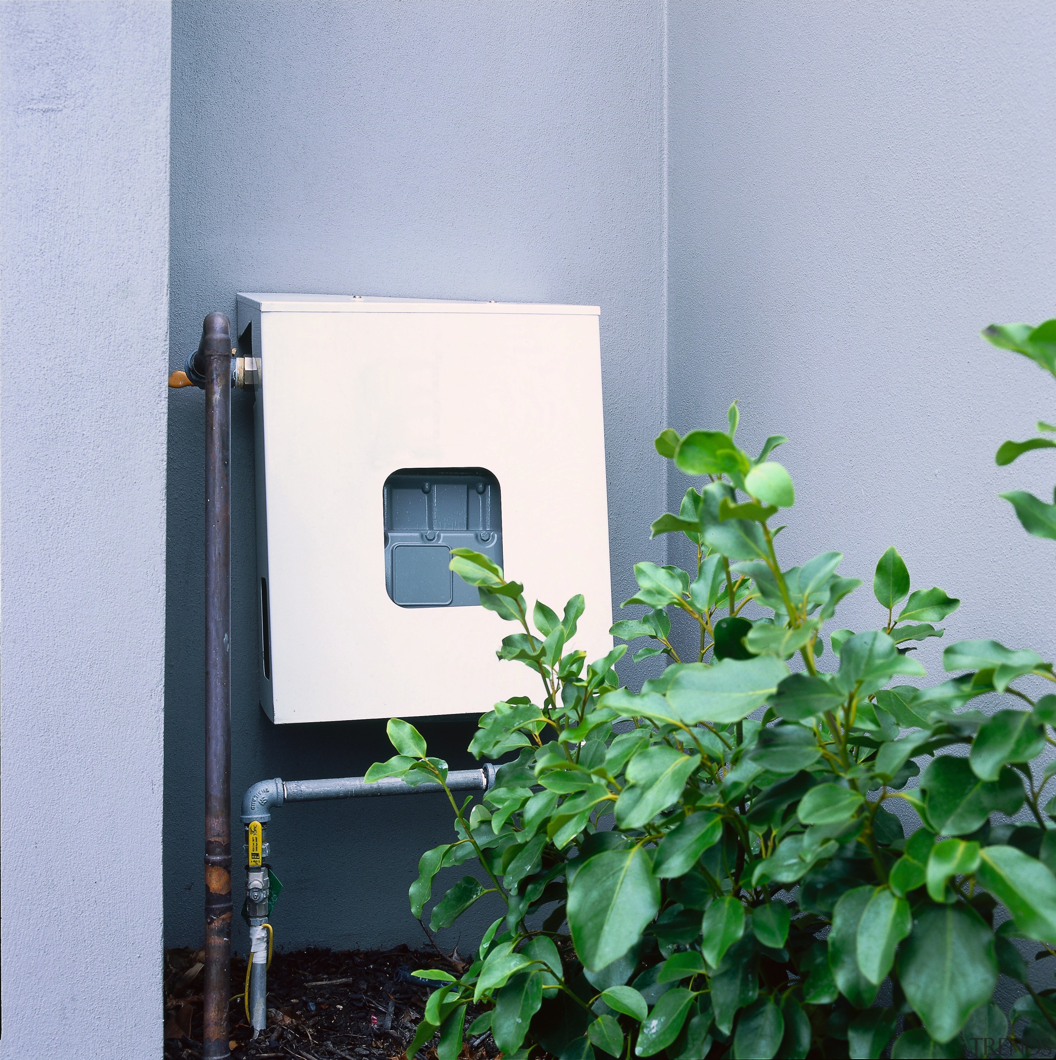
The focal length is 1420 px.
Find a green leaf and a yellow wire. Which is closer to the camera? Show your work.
Green leaf: pixel (947, 967), depth ≈ 108.8 cm
Yellow wire: pixel (250, 969), depth ≈ 172.0 cm
Comparison: 108.8 < 172.0
Answer: green leaf
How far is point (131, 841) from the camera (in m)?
1.564
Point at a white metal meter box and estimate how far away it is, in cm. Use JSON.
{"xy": [419, 492], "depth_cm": 186.4}
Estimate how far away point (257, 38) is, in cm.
196.1
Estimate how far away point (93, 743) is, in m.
1.557
